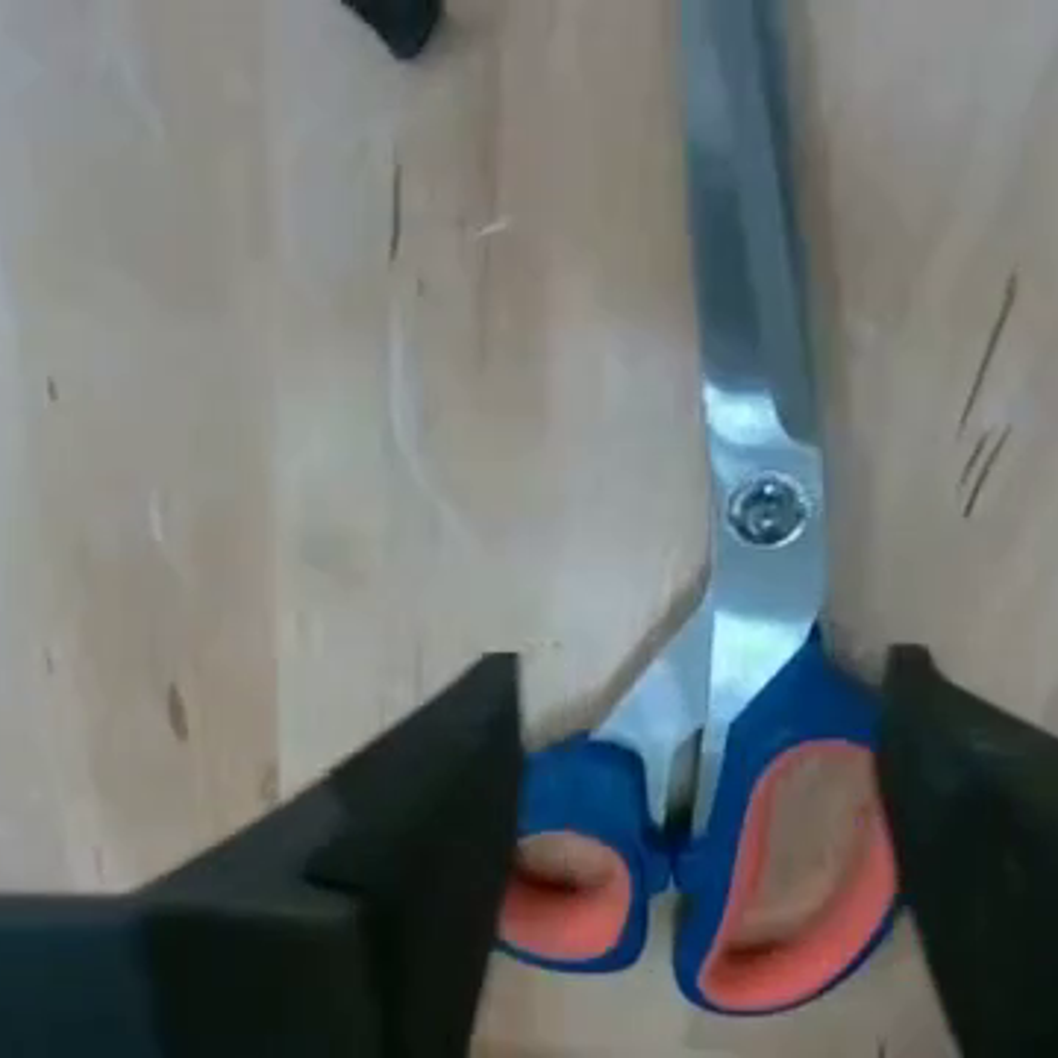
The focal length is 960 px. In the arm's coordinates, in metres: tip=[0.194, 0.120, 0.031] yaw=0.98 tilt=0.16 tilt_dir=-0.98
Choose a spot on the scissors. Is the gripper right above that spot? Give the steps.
Scissors: at (736, 648)
Where the gripper would land: (701, 539)
Gap right in the picture ≈ 0.006 m
Gap up in the picture ≈ -0.019 m
Picture right, in the arm's axes = (cos(yaw), sin(yaw)) = (cos(0.98), sin(0.98)) = (0.557, 0.830)
Picture up, in the arm's axes = (-sin(yaw), cos(yaw)) = (-0.830, 0.557)
Move = gap right × picture right + gap up × picture up = 0.006 × (0.557, 0.830) + (-0.019) × (-0.830, 0.557) = (0.019, -0.006) m
Target = tip + move = (0.194, 0.120) + (0.019, -0.006) = (0.213, 0.114) m
Length of the move = √(0.019² + (-0.006)²) = 0.01992 m
Lined up (within 0.02 m)? 0.01992 < 0.02, so yes
